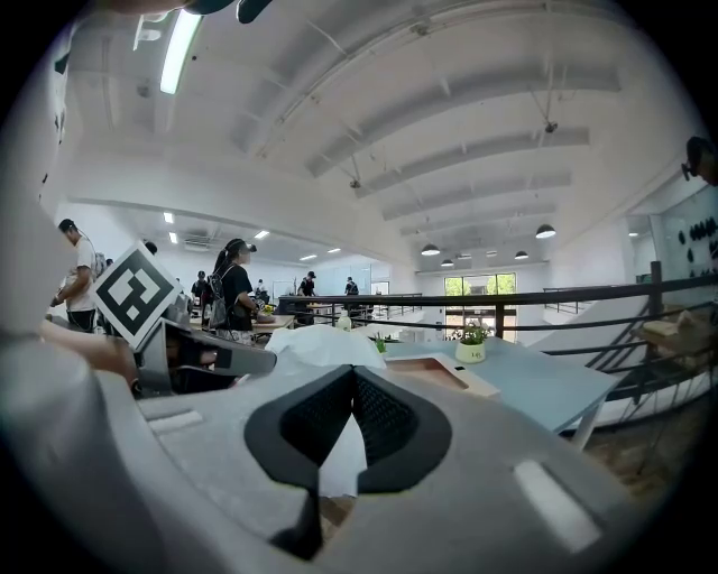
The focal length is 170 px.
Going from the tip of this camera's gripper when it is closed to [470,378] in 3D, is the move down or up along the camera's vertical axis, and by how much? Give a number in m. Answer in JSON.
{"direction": "down", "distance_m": 0.208}

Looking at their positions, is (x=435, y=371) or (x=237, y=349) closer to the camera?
(x=237, y=349)

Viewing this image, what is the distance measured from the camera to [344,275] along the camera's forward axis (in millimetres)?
6088

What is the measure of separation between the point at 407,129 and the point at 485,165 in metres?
2.01

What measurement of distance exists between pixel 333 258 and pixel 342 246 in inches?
83.42

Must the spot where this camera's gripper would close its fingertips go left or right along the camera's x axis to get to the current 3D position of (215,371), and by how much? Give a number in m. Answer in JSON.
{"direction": "left", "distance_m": 0.119}

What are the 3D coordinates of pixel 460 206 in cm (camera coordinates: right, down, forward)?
(311.6, -235.3, 435.7)

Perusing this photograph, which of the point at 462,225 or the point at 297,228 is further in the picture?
the point at 462,225

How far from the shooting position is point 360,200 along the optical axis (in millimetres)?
4503

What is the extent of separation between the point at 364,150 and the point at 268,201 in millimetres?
2034

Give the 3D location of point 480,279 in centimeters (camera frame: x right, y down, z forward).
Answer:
(484.0, -23.4, 576.1)

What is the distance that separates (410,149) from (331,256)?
4242 mm

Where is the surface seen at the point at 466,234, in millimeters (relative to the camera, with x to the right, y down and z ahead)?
(4121, -1904, 5599)

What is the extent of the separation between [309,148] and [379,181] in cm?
183.5

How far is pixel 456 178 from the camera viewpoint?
11.163 ft

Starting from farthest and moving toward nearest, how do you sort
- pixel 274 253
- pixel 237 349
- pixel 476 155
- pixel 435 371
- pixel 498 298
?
1. pixel 274 253
2. pixel 476 155
3. pixel 498 298
4. pixel 435 371
5. pixel 237 349

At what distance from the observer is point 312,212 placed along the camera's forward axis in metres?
3.44

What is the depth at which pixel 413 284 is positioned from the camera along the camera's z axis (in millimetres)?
6500

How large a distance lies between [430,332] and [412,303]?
23.254ft

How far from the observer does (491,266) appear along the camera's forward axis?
212.79 inches

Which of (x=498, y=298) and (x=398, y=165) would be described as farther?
(x=398, y=165)

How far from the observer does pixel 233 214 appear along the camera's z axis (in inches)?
88.98

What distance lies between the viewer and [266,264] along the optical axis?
5.83 m

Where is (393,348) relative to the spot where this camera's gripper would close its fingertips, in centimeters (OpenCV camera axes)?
(20.8, 28.3, 76.9)

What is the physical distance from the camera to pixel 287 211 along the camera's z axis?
299.4cm

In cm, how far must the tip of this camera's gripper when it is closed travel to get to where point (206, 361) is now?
12.8

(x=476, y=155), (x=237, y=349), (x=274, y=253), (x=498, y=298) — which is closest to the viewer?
(x=237, y=349)
